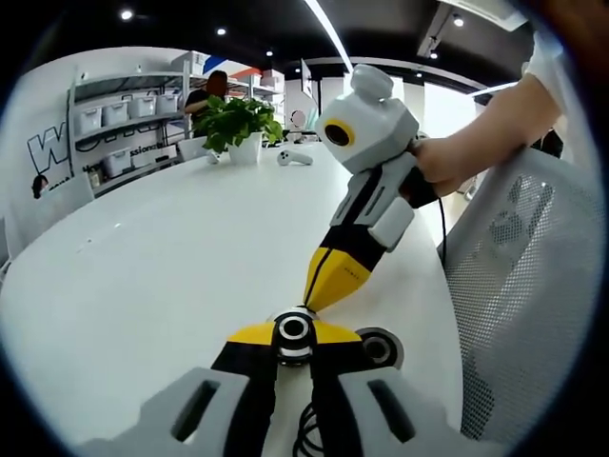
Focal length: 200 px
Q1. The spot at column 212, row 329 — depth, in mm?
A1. 138 mm

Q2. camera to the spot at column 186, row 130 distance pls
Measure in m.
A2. 1.956 m

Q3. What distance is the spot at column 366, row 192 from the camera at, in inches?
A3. 6.2 in

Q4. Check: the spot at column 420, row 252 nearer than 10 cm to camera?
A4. Nope

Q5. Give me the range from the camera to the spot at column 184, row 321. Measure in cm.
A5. 14.0 cm

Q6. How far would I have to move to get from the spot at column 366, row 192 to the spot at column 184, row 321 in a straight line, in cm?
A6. 19.1 cm

